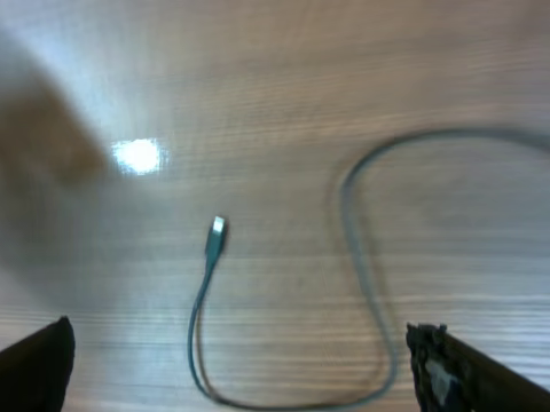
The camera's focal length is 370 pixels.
<question>what depth is pixel 277,49 at
In centimeters, please. Tell me briefly.</question>
<answer>Approximately 26.2 cm.</answer>
<question>How much distance lies between pixel 181,101 and pixel 492,63, point to point? In centimeters, please. Tell me briefly.</question>
<answer>Estimated: 21.3 cm.</answer>
<question>In this picture, how far from the camera is pixel 55,159? In centimeters, please. Answer in a sentence.</question>
<answer>It's roughly 29.6 cm from the lens.</answer>
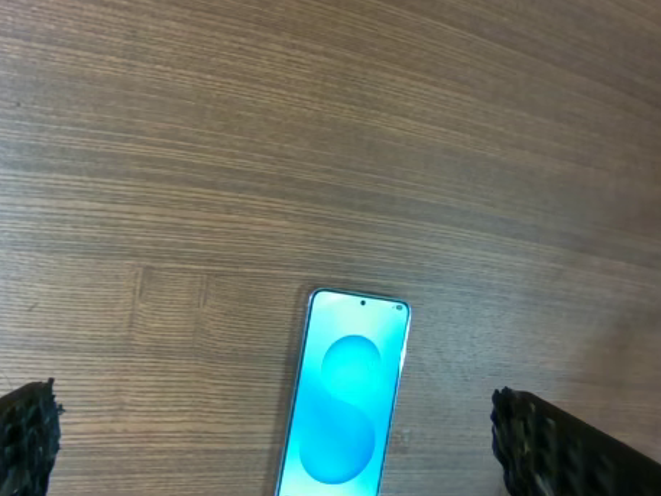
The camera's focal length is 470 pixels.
<question>what depth is pixel 318,5 at
In centimeters, please. Tell me briefly.</question>
<answer>Approximately 29.4 cm.</answer>
<question>How much distance lies between pixel 256,304 and pixel 67,32, point to point? In centimeters, please. Tell me briefly.</question>
<answer>Estimated: 18.4 cm.</answer>
<question>In this picture, how far from the camera is pixel 444,204? In centimeters, please. Answer in a sentence.</question>
<answer>It's roughly 33.3 cm from the lens.</answer>
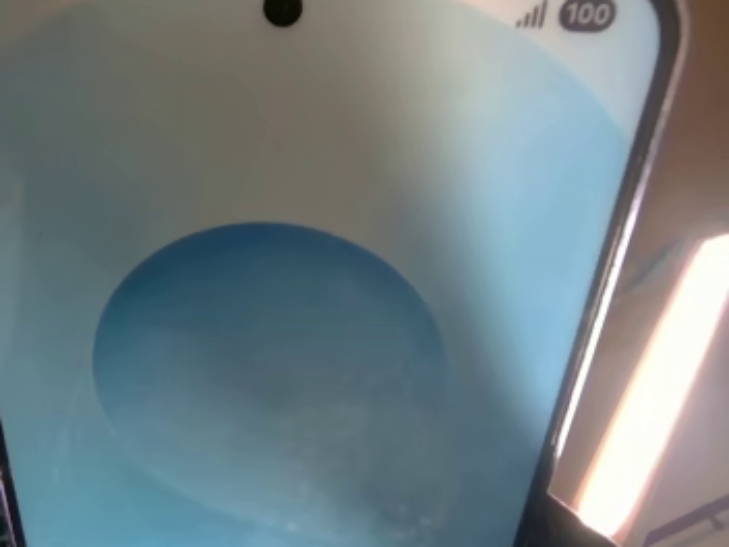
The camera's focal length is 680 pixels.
<question>what depth is pixel 556,164 at
In centimeters, please. Tell me briefly.</question>
<answer>Approximately 6.7 cm.</answer>
<question>How much distance lies between pixel 622,204 and pixel 135,257, point to point? In centimeters, please. Tell me briefly.</question>
<answer>Estimated: 4.9 cm.</answer>
<question>In this picture, how far from the camera is pixel 698,173? In centimeters, please. Answer in a sentence.</question>
<answer>It's roughly 92.4 cm from the lens.</answer>
